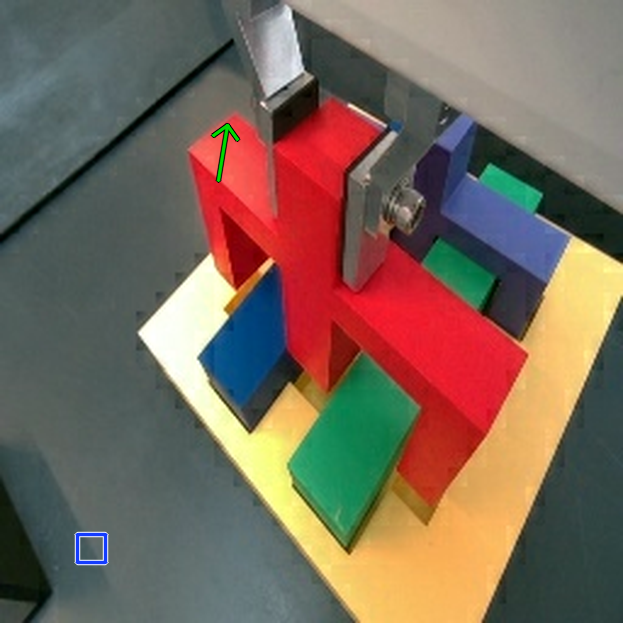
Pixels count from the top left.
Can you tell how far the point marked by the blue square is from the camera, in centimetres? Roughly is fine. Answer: 25 cm
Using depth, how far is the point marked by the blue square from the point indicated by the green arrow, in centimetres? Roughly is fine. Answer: 23 cm
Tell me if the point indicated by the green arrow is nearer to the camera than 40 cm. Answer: Yep
